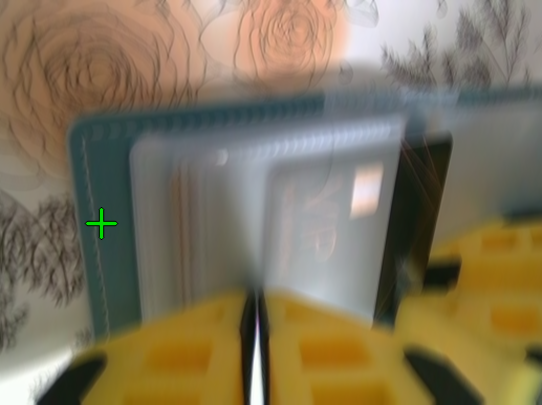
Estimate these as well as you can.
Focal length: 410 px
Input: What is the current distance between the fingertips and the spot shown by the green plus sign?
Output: 4.0 cm.
